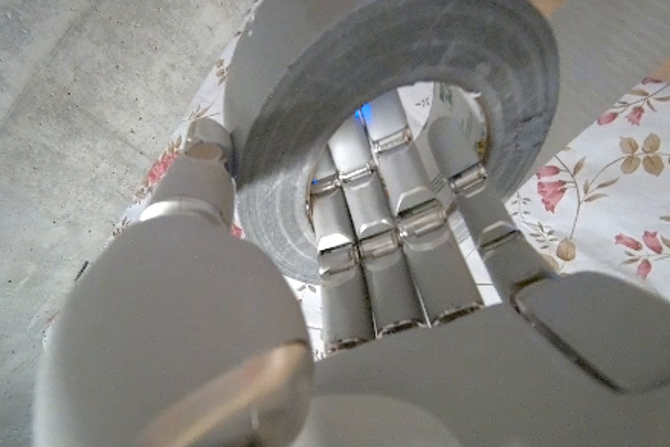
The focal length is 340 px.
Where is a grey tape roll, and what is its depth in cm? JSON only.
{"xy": [367, 26], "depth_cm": 8.5}
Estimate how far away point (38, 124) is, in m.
0.684
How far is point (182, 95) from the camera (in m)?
0.852
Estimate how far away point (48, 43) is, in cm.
62.9
